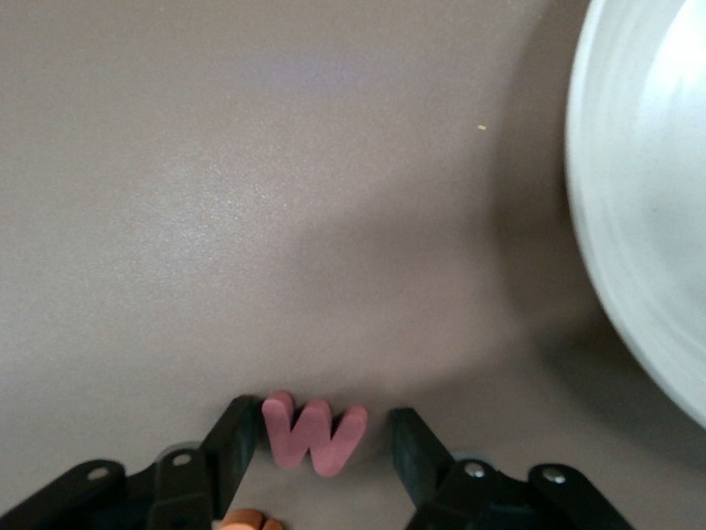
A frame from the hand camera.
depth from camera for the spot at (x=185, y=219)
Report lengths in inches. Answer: Roughly 5.8 in.
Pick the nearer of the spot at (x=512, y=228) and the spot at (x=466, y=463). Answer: The spot at (x=466, y=463).
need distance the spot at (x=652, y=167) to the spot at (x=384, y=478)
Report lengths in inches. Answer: Roughly 5.3 in.
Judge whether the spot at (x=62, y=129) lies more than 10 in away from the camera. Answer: No.
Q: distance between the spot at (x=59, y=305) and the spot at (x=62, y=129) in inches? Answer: Roughly 2.5 in.
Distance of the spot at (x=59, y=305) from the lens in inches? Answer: Roughly 6.1 in.
